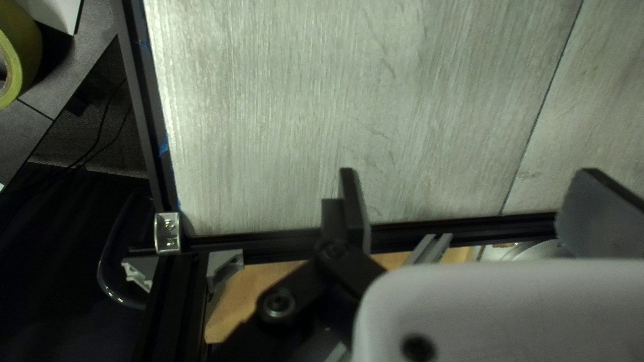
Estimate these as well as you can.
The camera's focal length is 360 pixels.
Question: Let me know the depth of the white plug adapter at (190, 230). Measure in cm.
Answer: I don't see a white plug adapter.

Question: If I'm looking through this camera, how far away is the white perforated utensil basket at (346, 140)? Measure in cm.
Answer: I can't spot any white perforated utensil basket.

Question: Locate a yellow roll with one point.
Answer: (24, 50)

